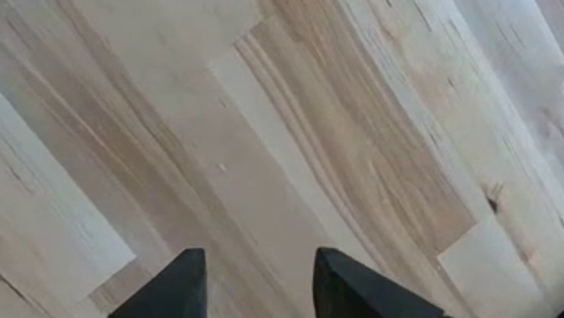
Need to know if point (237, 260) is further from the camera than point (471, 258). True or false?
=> false
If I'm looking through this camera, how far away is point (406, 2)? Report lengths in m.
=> 0.302 meters.
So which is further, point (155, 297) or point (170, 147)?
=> Point (170, 147), by depth.
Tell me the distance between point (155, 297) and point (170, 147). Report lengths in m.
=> Around 0.194 meters.
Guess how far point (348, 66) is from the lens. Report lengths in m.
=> The depth is 0.294 meters.
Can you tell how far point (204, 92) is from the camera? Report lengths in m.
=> Depth: 0.270 meters.
